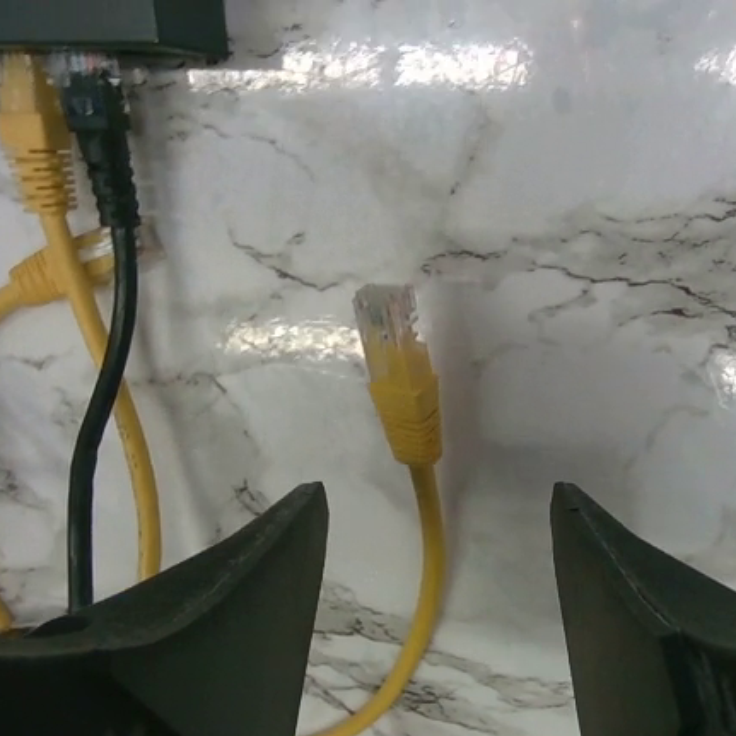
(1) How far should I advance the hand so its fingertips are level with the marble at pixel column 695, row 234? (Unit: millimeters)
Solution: Close to 37 mm.
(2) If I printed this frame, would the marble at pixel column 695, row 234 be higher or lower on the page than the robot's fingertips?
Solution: The marble at pixel column 695, row 234 is higher in the frame.
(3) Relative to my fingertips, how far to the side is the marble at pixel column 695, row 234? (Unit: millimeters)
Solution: Looks like 55 mm to the right.
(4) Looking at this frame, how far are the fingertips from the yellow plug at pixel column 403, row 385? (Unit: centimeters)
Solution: 2.8 cm from the fingertips.
